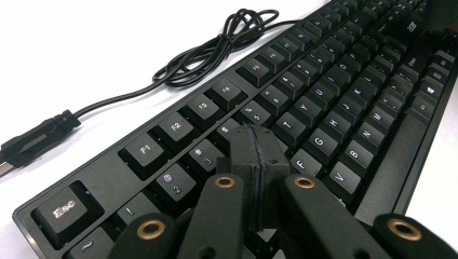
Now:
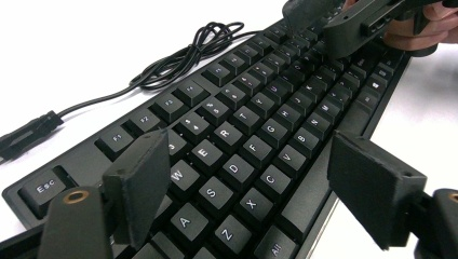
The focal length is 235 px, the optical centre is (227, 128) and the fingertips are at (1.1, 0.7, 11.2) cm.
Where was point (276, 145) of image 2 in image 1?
[326, 161]
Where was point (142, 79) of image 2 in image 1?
[167, 74]
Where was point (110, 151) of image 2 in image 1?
[137, 165]
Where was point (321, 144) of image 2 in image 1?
[376, 160]
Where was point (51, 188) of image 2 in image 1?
[70, 211]
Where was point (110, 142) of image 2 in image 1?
[137, 155]
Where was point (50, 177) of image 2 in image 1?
[68, 197]
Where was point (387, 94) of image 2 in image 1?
[443, 100]
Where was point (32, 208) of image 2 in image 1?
[49, 237]
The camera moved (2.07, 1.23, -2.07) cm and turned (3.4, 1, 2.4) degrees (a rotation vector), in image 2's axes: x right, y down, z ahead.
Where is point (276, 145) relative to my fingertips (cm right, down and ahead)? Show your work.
Same point in image 1: (326, 161)
Lens distortion: small
Corrected for the turn = (326, 161) rotated by (-3.4, -1, -2.4) degrees = (324, 171)
Shift in x = 324 - 276 = 48 px
Pixels from centre = 324 - 227 = 97 px
Depth = (focal length * move right - pixels from centre * move ahead) / shift = (235 * 2.07 - 97 * (-2.07)) / 48 = (486.45 - (-200.79)) / 48 = 687.24 / 48 = 14.3 cm
Right of the camera = (x - centre x) * depth / focal length = (276 - 227) * 14.3 / 235 = 3.0 cm
Down from the camera = (y - centre y) * depth / focal length = (145 - 128) * 14.3 / 235 = 1.0 cm
Offset = (right, down, depth) - fingertips = (3.0, 1.0, 14.3) - (1.1, 0.7, 11.2) = (1.9, 0.3, 3.1) cm
Between the fingers? no
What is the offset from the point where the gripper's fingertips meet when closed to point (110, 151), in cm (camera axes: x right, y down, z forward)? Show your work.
Same point in image 1: (137, 165)
Lens distortion: small
Corrected for the turn = (137, 165) rotated by (-3.4, -1, -2.4) degrees = (133, 184)
Shift in y = 184 - 151 = 33 px
Pixels from centre = 184 - 128 = 56 px
Depth = (focal length * move down - pixels from centre * move ahead) / shift = (235 * 1.23 - 56 * (-2.07)) / 33 = (289.05 - (-115.92)) / 33 = 404.97 / 33 = 12.3 cm
Right of the camera = (x - centre x) * depth / focal length = (110 - 227) * 12.3 / 235 = -6.1 cm
Down from the camera = (y - centre y) * depth / focal length = (151 - 128) * 12.3 / 235 = 1.2 cm
Offset = (right, down, depth) - fingertips = (-6.1, 1.2, 12.3) - (1.1, 0.7, 11.2) = (-7.2, 0.5, 1.1) cm
Between the fingers? no
